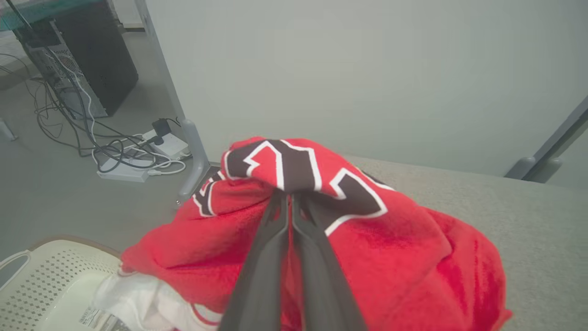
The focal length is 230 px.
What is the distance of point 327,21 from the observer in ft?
1.42

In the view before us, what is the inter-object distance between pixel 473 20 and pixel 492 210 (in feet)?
1.15

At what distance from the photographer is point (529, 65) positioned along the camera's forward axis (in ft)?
1.36

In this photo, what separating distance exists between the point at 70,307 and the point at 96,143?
29.06 inches

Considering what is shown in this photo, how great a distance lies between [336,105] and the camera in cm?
55.0

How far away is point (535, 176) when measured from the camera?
58.4cm

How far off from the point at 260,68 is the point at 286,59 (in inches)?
2.55

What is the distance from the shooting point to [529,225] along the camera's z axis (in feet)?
0.84

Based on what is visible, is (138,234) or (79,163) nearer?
(138,234)

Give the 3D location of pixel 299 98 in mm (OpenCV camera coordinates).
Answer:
(13, -190, 554)

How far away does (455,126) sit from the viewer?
0.53 m

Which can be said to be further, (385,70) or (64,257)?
(64,257)

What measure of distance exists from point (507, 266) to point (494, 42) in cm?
42.1

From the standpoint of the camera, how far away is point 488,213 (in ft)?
0.89

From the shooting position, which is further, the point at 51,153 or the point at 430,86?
the point at 51,153

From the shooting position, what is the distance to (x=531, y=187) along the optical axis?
1.025 ft

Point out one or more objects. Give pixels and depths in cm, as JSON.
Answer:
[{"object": "bare grey floor", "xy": [55, 206], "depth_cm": 77.3}, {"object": "black computer box", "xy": [87, 60], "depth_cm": 99.8}, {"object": "white plug strip", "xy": [121, 174], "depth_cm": 84.9}, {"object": "pale plastic basket", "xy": [46, 276], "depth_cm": 50.8}]

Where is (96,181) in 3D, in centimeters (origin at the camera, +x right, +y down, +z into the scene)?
(-76.9, 2.5, 85.6)
